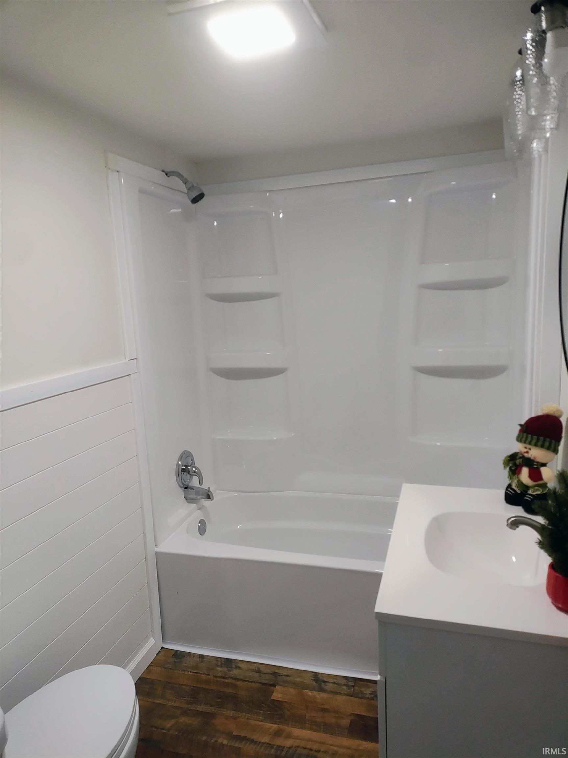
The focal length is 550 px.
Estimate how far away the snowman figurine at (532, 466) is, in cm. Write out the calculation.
Edges: (550, 404), (528, 514)
Real size: about 33.4 cm
Apparent size = sqrt((550 - 528)^2 + (514 - 404)^2) = 112 px
Distance from the camera = focal length * real size / apparent size = 550 * 33.4 / 112 = 164.0 cm
